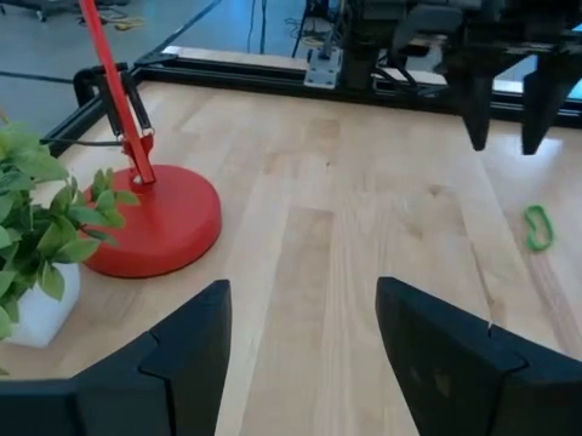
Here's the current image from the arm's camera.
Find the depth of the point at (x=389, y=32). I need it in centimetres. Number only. 58.7
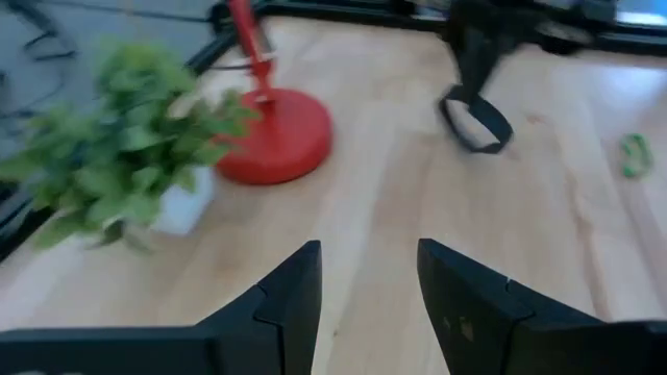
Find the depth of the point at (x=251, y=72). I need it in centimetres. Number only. 34.2
